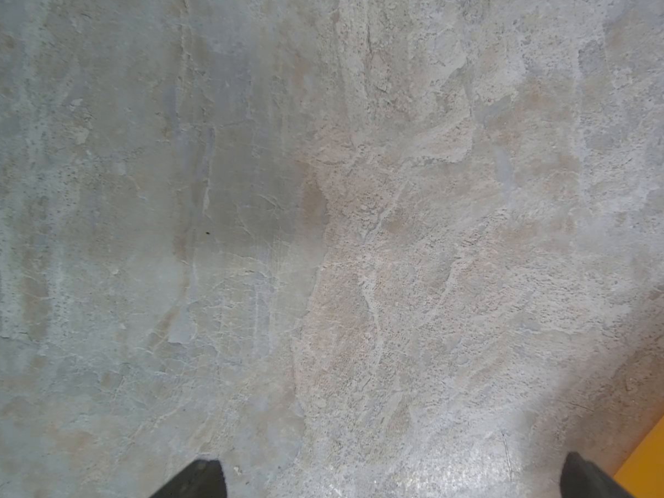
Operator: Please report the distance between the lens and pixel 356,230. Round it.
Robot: 0.21 m
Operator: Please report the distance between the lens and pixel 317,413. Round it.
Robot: 0.21 m
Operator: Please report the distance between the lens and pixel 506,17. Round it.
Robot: 0.20 m
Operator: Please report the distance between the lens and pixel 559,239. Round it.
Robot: 0.20 m
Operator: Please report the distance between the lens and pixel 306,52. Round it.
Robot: 0.21 m
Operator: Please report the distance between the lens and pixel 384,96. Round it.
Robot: 0.21 m
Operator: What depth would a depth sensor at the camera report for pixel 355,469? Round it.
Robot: 0.20 m
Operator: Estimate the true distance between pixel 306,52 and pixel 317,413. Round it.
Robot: 0.18 m
